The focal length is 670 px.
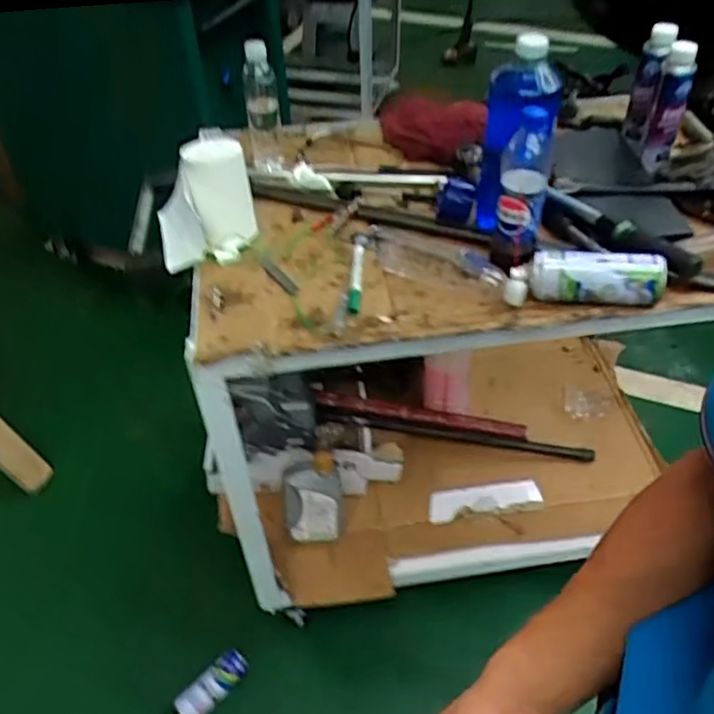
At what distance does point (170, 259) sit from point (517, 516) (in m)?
0.913

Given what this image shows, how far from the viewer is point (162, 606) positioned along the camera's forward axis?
182.1cm

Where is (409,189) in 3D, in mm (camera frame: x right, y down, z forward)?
(86, -271, 1086)

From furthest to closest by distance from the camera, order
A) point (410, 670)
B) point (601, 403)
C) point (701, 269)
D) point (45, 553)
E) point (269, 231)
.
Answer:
point (45, 553) → point (601, 403) → point (410, 670) → point (269, 231) → point (701, 269)

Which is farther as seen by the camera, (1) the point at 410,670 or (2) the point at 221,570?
(2) the point at 221,570

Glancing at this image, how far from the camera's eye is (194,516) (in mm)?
1876

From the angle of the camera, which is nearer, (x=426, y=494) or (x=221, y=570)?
(x=426, y=494)

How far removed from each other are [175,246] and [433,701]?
39.49 inches

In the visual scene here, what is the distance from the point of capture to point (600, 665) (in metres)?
0.447

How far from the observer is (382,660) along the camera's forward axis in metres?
1.336

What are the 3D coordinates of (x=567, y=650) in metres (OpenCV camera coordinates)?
(0.141, 0.197, 0.450)

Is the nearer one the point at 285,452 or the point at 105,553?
the point at 285,452

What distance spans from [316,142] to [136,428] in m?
1.057

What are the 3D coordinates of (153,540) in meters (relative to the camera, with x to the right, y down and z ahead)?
(-0.564, 0.508, 1.858)

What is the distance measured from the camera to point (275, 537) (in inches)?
54.37

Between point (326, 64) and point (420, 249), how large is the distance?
1.526 m

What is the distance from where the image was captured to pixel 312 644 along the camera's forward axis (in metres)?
1.371

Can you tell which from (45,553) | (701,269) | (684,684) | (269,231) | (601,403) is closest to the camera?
(684,684)

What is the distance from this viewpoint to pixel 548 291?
882 millimetres

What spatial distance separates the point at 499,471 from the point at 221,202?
0.877m

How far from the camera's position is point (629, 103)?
3.603 ft

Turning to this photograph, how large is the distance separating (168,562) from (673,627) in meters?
1.654

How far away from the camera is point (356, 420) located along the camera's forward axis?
1496mm
